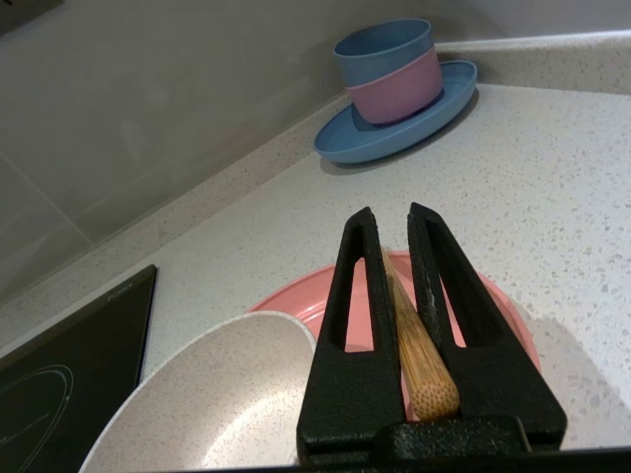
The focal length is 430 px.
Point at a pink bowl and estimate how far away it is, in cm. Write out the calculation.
Pixel: (390, 97)
Endpoints: (358, 110), (440, 72)
Size in pixels = √((440 - 358)² + (110 - 72)²) = 90 px
Actual size ≈ 9.2 cm
Distance = focal length · actual size / size in pixels = 430 · 9.2 / 90 = 44.0 cm
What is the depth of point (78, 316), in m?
0.461
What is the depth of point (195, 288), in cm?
39.8
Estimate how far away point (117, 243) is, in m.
0.518
